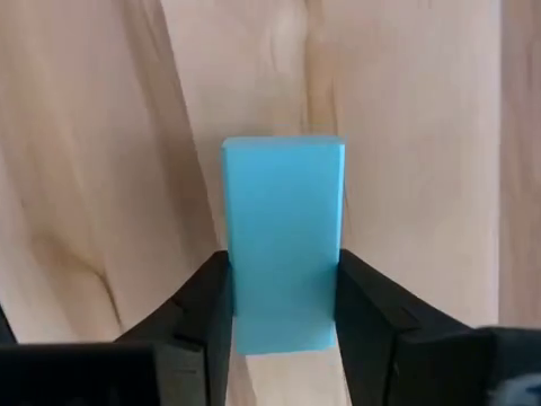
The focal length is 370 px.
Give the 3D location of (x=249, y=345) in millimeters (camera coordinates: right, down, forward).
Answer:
(-6, 40, 101)

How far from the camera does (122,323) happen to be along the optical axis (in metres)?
0.14

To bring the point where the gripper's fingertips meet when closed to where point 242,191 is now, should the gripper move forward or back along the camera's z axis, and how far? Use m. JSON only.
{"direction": "back", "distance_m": 0.022}

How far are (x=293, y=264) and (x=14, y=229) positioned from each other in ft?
0.36

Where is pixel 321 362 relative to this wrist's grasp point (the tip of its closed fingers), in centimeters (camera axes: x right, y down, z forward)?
(1.7, 4.2, 3.1)

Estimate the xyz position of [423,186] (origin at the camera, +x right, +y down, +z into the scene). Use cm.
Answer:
(4.7, -0.5, 11.6)

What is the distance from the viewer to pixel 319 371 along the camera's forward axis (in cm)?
14.3

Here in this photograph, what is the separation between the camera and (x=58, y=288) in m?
0.14

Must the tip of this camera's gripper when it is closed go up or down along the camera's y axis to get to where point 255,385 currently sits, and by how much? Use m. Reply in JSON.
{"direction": "down", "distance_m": 0.054}

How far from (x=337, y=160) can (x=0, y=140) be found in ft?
0.37

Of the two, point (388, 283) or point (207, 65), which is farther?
point (207, 65)

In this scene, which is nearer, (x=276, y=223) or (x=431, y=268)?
(x=276, y=223)

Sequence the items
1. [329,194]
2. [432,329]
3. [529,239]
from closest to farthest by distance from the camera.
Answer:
1. [432,329]
2. [329,194]
3. [529,239]

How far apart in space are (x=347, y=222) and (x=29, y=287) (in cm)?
12.5

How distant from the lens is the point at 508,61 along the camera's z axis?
0.339 feet

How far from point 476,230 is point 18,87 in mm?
154

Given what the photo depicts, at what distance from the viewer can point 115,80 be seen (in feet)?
0.36

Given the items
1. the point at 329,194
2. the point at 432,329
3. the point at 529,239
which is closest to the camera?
the point at 432,329

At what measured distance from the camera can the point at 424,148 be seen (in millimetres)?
112

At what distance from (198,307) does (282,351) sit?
0.04 meters

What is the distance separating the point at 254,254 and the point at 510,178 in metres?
0.08

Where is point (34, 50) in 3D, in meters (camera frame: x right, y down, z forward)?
(-0.074, -0.048, 0.108)

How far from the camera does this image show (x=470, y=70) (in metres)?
0.10

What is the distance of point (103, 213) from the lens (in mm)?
125

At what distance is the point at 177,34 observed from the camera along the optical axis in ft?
0.34

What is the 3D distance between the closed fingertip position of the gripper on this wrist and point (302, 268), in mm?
17

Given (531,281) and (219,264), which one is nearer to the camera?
(219,264)
